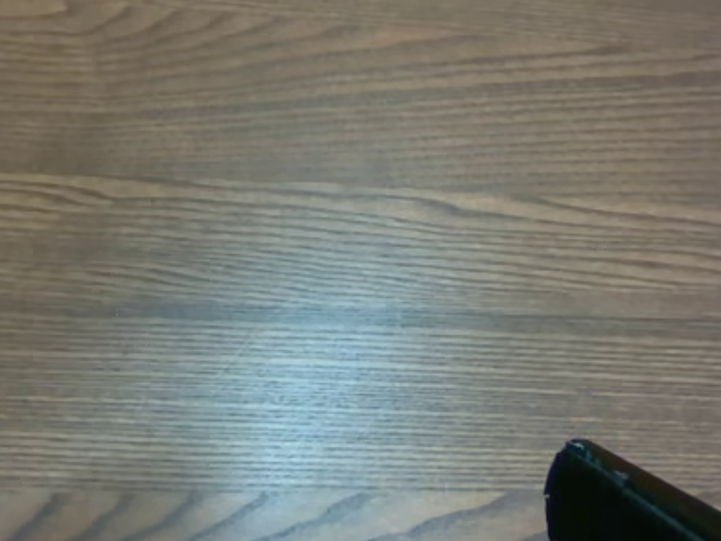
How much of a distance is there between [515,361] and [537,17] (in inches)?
9.61

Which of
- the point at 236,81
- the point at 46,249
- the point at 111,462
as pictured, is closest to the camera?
the point at 111,462

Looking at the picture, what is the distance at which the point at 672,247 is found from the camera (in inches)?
15.10

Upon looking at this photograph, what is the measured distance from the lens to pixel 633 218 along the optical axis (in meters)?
0.384

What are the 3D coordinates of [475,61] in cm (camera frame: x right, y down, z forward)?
(7.3, -13.6, 39.9)

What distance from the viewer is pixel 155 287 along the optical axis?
0.296m

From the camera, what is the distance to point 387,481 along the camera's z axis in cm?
29.4

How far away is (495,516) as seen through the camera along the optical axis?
11.88 inches

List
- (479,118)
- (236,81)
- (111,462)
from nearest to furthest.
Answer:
(111,462)
(236,81)
(479,118)

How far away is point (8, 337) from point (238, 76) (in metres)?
0.197

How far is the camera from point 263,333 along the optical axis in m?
0.303

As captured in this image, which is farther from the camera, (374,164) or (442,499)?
(374,164)

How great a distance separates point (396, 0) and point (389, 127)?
0.102 metres

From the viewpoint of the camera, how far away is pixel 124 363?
0.918 ft

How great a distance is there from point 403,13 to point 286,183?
155mm

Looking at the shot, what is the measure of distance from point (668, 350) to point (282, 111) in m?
0.255

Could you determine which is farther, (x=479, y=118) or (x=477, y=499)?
(x=479, y=118)

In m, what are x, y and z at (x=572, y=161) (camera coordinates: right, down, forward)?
(0.129, -0.068, 0.388)

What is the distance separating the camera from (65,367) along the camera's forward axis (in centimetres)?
27.2

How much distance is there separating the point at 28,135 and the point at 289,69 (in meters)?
0.159

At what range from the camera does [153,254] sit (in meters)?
0.301

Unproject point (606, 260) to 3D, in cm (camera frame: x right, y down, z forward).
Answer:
(14.0, -0.6, 36.9)

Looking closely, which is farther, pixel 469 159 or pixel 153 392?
pixel 469 159
